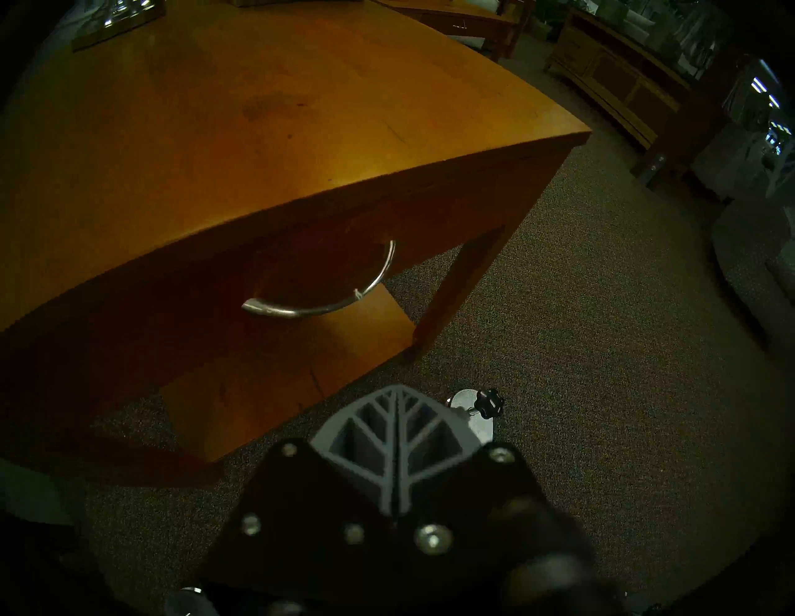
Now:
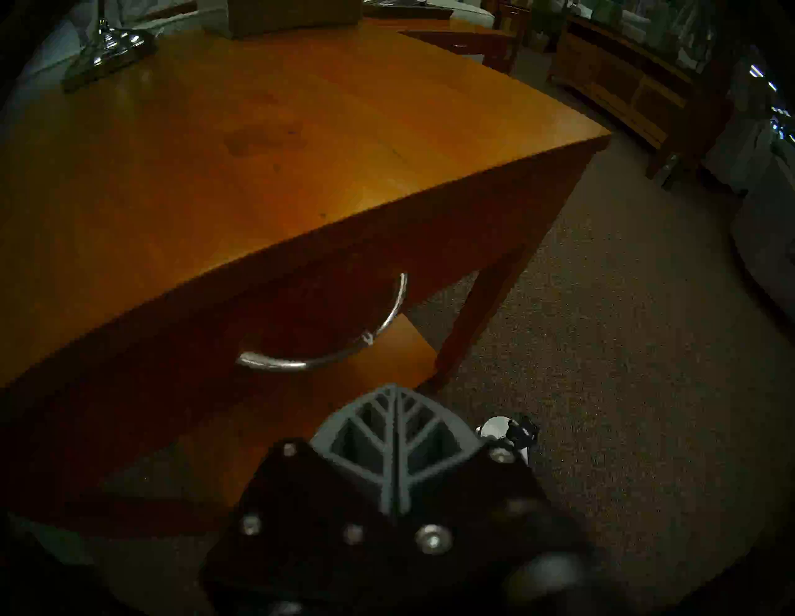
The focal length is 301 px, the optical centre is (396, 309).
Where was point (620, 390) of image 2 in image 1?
[585, 374]
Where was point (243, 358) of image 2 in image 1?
[247, 303]
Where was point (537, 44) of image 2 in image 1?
[539, 33]
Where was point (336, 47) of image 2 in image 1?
[341, 23]
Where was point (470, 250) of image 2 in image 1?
[453, 225]
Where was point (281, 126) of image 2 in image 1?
[291, 97]
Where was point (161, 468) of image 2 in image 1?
[140, 427]
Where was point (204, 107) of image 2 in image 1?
[217, 73]
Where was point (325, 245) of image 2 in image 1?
[329, 206]
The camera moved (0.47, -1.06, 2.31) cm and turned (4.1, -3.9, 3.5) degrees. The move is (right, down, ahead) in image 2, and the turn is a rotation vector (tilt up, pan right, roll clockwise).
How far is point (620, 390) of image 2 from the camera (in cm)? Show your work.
In image 1: (585, 374)
Lens distortion: too large to triangulate
Depth by eye ~ 78.0 cm
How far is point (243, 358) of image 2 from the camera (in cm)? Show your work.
In image 1: (247, 303)
Lens distortion: small
Without the rotation = (247, 303) rotated by (-4.1, 3.9, -3.5) degrees = (272, 333)
Disparity in x = 272 - 243 = 29 px
Pixels from centre = 272 - 396 = -124 px
Depth = (focal length * move right - pixels from centre * move ahead) / disparity = (301 * 0.47 - (-124) * 2.31) / 29 = (141.47 - (-286.44)) / 29 = 427.91 / 29 = 14.8 cm
